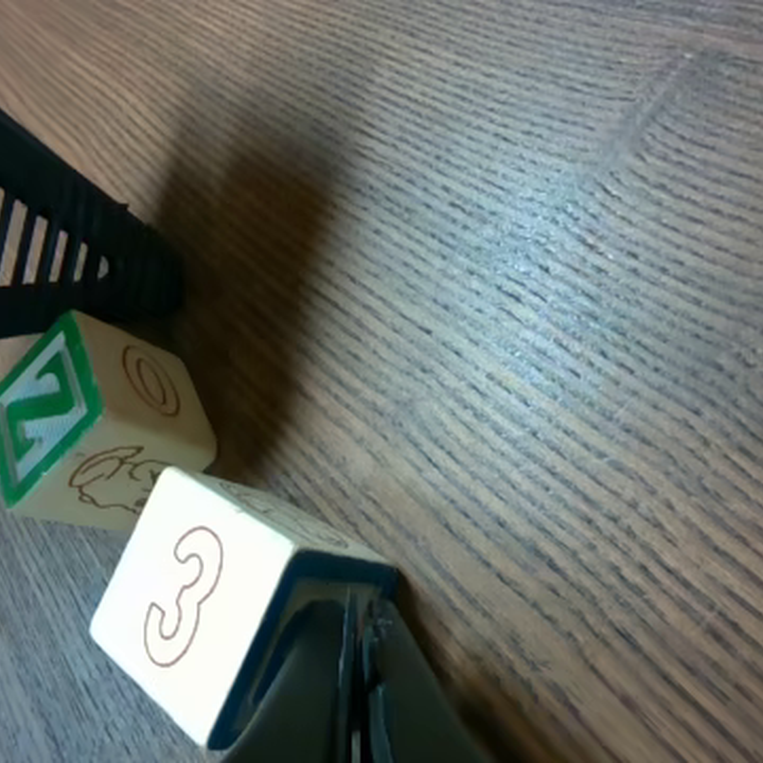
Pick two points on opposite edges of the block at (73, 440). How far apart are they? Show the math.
Real size ≈ 4.4 cm
Opposite edges: (4, 497), (175, 358)
Size in pixels = √((175 - 4)² + (497 - 358)²) = 220 px
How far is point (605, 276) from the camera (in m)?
0.108
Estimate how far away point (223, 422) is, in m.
0.143
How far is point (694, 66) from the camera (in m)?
0.110
